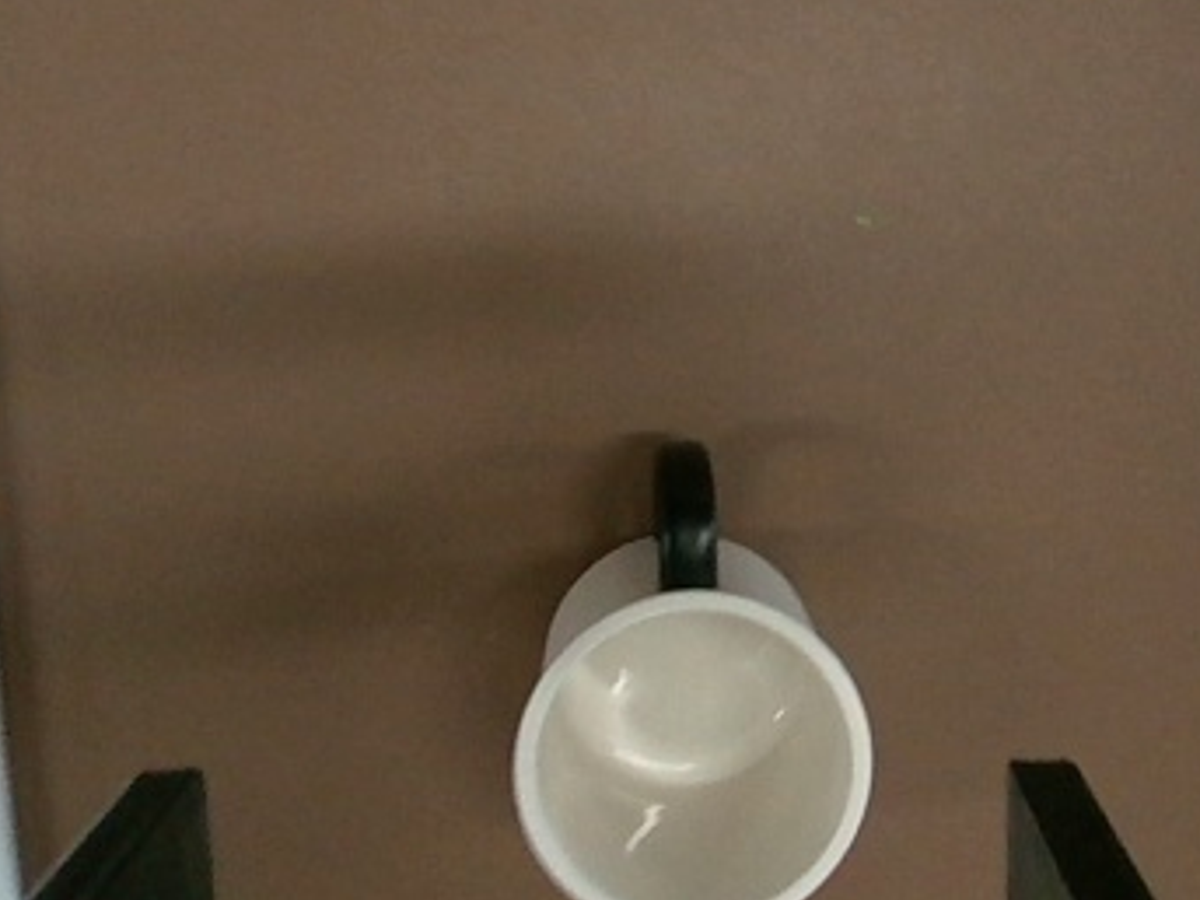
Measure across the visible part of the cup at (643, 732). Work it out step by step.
True size ≈ 9.1 cm
Edges: (519, 813), (810, 625)
Size in pixels = sqrt((810 - 519)^2 + (813 - 625)^2) = 346 px
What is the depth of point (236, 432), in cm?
43.2
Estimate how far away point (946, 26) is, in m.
0.434
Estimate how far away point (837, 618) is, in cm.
44.6
